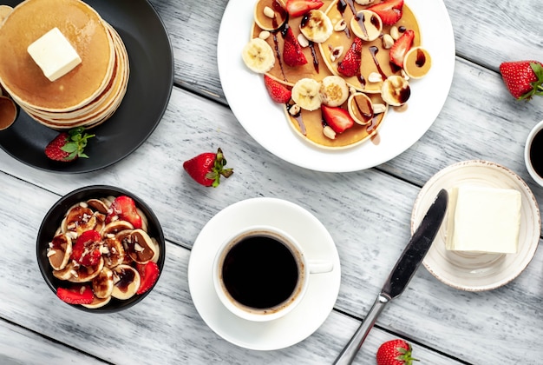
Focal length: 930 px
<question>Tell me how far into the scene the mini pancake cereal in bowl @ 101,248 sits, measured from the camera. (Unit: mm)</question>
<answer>The mini pancake cereal in bowl @ 101,248 sits about 897 mm away.</answer>
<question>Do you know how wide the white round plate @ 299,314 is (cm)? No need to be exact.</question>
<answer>15 cm</answer>
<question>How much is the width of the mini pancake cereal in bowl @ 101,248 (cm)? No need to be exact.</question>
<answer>roughly 13 cm</answer>
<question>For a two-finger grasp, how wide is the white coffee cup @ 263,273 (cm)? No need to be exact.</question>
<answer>Looks like 9 cm.</answer>
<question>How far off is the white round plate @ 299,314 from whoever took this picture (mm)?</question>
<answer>Somewhere near 927 mm.</answer>
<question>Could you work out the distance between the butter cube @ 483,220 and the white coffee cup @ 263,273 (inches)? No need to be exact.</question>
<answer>Close to 9 in.</answer>
